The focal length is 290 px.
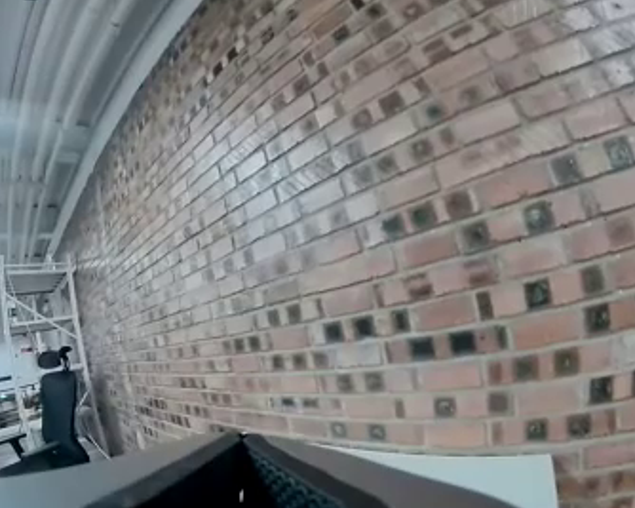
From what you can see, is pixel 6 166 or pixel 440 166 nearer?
pixel 440 166

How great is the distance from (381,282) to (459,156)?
27.9 centimetres

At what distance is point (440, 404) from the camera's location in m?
0.518

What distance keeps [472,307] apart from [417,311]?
0.334ft

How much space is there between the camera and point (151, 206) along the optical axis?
109.6cm

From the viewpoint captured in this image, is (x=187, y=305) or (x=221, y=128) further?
(x=187, y=305)

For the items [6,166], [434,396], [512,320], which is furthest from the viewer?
[6,166]

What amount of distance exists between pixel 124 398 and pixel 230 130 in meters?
1.614

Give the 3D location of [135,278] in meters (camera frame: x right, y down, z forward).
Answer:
(-0.856, 0.100, 1.182)

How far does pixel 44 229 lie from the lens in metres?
2.425

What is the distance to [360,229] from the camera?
24.53 inches

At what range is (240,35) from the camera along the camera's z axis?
82.1 centimetres

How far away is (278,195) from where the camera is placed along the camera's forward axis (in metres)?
0.738

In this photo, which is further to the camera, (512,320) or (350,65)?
(350,65)

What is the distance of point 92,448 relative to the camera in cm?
155.6

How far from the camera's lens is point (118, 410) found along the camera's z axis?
139.3 cm

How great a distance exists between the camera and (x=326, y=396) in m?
0.648

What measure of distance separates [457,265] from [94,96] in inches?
88.56

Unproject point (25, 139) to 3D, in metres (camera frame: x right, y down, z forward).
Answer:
(-1.889, -0.885, 1.287)

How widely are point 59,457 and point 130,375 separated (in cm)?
78.0

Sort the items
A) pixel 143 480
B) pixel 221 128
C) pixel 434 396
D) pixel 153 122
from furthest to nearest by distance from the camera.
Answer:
pixel 153 122
pixel 221 128
pixel 434 396
pixel 143 480

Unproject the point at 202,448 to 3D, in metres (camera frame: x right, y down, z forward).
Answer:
(-0.037, 0.067, 0.079)

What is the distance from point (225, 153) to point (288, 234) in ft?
1.178
